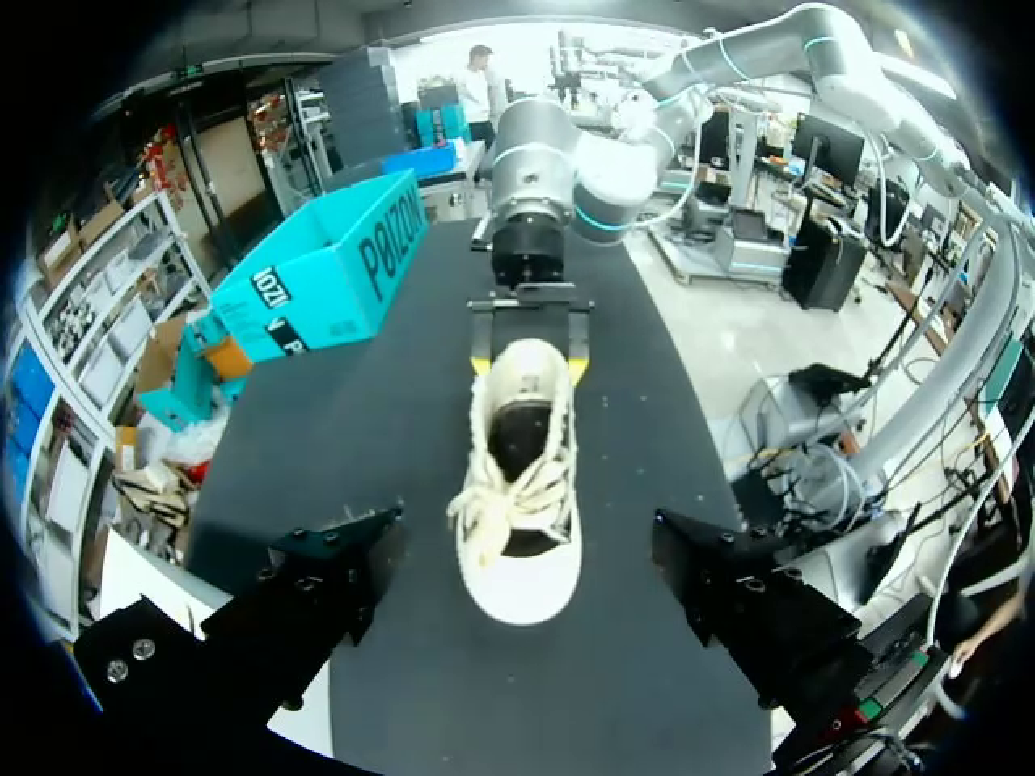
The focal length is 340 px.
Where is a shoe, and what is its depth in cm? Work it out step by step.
Pixel: (515, 510)
Endpoints: (465, 485), (573, 480)
Size in pixels = sqrt((573 - 465)^2 + (485 - 480)^2) = 108 px
Real size ≈ 7.6 cm
Distance from the camera = focal length * real size / size in pixels = 340 * 7.6 / 108 = 23.9 cm
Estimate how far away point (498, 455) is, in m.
0.252
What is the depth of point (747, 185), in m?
1.532
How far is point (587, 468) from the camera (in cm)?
31.5
